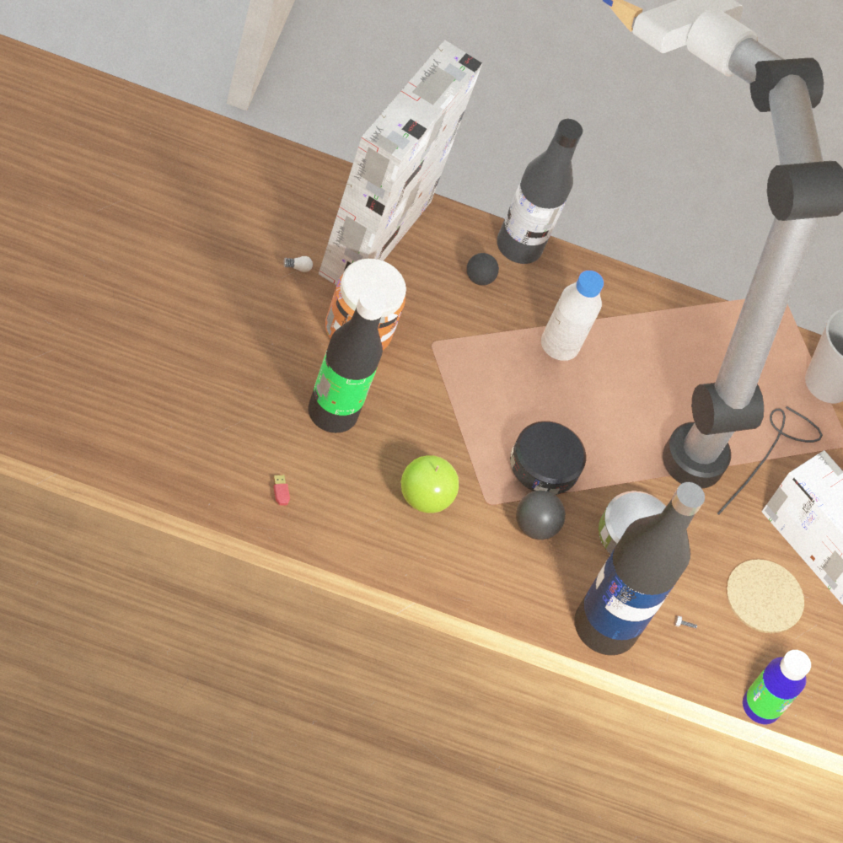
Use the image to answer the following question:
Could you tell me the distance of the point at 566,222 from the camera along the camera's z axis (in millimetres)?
4073

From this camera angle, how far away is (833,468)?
261.7cm

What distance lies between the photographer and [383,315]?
259.9cm

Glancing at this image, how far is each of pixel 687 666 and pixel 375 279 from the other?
1.872ft

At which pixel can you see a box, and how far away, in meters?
(400,161), 2.490 meters

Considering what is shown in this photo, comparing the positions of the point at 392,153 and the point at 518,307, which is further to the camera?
the point at 518,307

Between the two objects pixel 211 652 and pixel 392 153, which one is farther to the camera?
pixel 392 153

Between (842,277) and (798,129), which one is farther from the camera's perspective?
(842,277)

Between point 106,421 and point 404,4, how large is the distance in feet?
6.296

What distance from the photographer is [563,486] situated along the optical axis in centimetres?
260.7

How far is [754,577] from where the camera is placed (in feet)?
8.604

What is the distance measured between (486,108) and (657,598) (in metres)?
1.921

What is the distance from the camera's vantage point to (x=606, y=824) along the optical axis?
2.375m

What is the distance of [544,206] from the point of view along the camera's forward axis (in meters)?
2.696

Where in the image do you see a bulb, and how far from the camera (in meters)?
[298,263], 2.699 meters

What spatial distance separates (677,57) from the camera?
4348mm

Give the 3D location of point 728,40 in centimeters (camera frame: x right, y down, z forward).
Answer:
(35.3, -43.8, 258.0)

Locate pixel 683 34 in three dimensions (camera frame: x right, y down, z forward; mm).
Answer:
(304, -450, 2610)

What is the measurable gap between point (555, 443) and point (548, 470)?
0.128 ft
